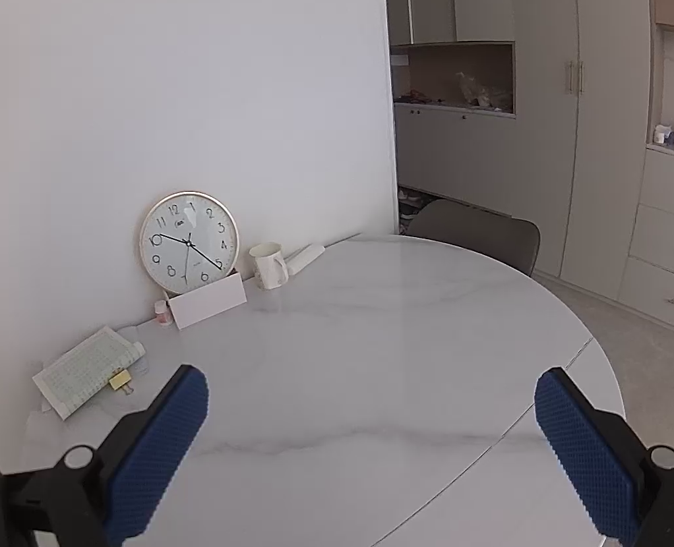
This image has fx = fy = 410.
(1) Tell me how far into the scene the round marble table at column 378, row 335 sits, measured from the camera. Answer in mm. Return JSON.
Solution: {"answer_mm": 864}
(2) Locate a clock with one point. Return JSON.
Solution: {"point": [189, 242]}
